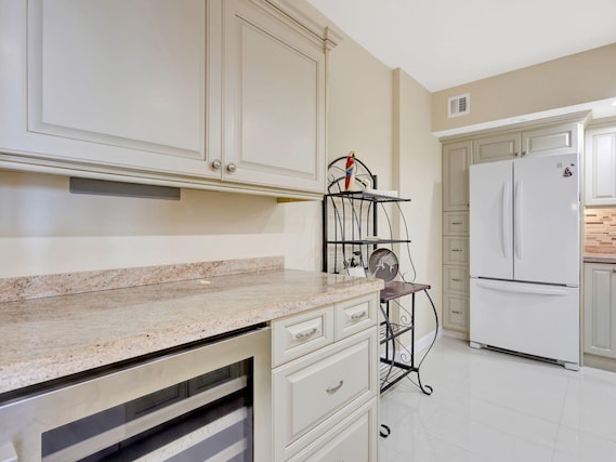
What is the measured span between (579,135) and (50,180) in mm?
3637

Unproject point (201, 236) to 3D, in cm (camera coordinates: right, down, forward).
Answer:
(-49, 2, 154)

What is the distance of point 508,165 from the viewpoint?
2.94m

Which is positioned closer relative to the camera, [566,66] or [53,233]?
[53,233]

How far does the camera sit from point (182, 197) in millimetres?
1468

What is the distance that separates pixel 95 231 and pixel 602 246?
13.3 ft

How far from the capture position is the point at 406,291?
2.16 metres

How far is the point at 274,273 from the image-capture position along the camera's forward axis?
173cm

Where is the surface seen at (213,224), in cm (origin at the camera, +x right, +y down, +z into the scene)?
(-45, -3, 159)

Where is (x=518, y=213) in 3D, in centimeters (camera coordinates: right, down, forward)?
(185, -15, 287)

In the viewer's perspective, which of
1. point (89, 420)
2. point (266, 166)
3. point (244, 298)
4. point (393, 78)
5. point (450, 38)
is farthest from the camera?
point (393, 78)

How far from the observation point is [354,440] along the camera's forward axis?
1361mm

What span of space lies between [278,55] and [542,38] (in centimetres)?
221

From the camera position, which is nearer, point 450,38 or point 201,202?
point 201,202

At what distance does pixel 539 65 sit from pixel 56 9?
3357 millimetres

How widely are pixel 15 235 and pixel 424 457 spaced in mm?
2052

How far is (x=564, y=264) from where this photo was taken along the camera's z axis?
105 inches

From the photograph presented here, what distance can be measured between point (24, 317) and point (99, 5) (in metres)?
0.90

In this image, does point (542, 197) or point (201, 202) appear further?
point (542, 197)

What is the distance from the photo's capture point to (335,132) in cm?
227

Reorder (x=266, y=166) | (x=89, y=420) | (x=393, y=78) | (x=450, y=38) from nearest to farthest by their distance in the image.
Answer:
(x=89, y=420)
(x=266, y=166)
(x=450, y=38)
(x=393, y=78)

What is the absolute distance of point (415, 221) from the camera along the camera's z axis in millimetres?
3065

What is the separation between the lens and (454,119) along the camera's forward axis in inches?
127
